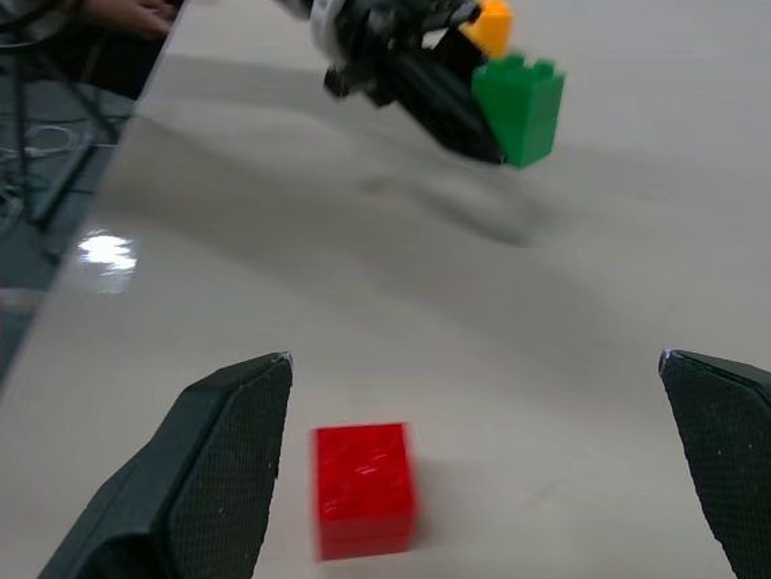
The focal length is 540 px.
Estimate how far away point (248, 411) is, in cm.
7.8
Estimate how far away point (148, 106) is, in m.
0.347
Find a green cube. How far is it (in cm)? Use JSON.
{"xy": [519, 96], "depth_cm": 24.3}
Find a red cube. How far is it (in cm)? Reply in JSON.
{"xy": [362, 468], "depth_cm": 16.5}
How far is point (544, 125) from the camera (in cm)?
25.8
